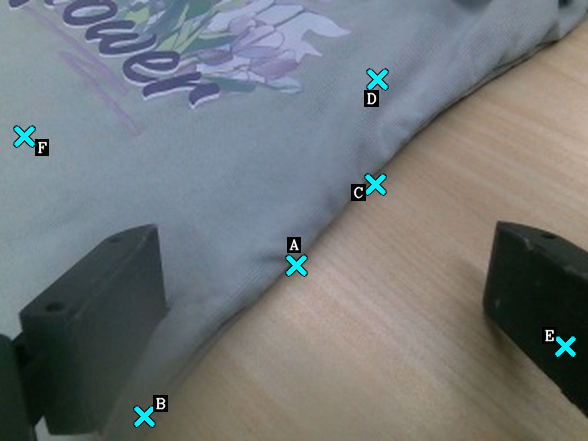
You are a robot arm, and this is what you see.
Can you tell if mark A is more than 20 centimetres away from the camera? no
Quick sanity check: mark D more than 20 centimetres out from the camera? no
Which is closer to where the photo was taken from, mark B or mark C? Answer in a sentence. The nearer to the camera, of mark B and mark C, is mark B.
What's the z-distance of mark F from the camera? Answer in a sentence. Relative to the camera, mark F sits at a depth of 12.8 centimetres.
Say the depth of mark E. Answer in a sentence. The camera sees mark E at a depth of 6.8 centimetres.
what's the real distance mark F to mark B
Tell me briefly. Straight-line distance, mark F to mark B: 9.8 centimetres.
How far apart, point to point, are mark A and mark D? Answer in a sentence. The direct distance between mark A and mark D works out to 6.6 centimetres.
